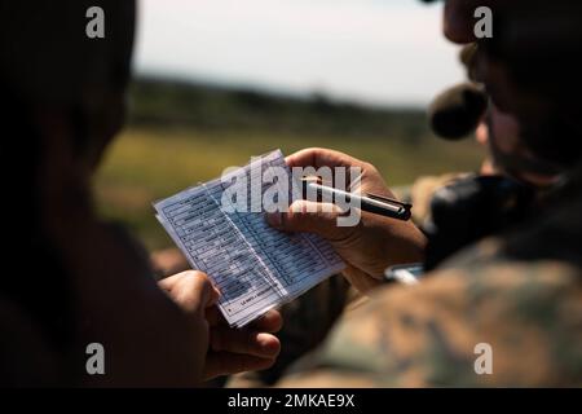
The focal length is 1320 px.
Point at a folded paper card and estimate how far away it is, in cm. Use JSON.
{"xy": [246, 242], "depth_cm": 109.8}
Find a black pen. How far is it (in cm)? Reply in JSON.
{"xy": [364, 201], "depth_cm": 112.7}
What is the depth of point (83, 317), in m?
0.805
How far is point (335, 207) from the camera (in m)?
1.142
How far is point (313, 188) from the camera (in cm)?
115.3
